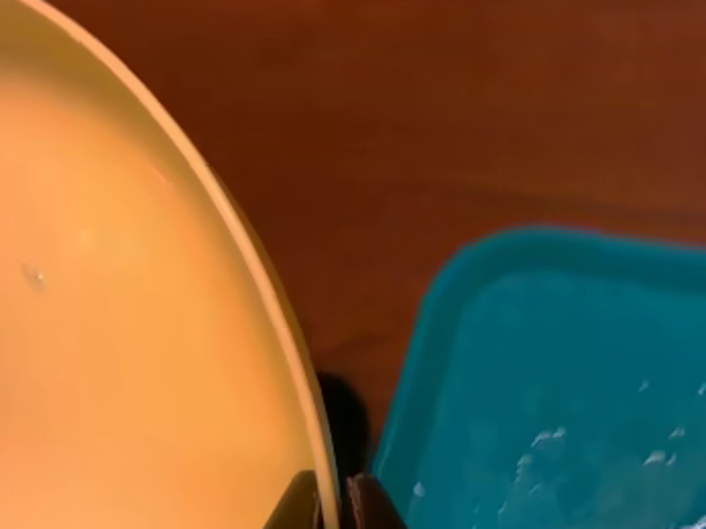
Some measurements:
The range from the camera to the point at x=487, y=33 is 39 centimetres.
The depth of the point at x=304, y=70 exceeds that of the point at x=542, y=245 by 11 centimetres.
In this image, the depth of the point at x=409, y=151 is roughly 36 centimetres.
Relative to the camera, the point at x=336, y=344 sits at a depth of 30 centimetres.
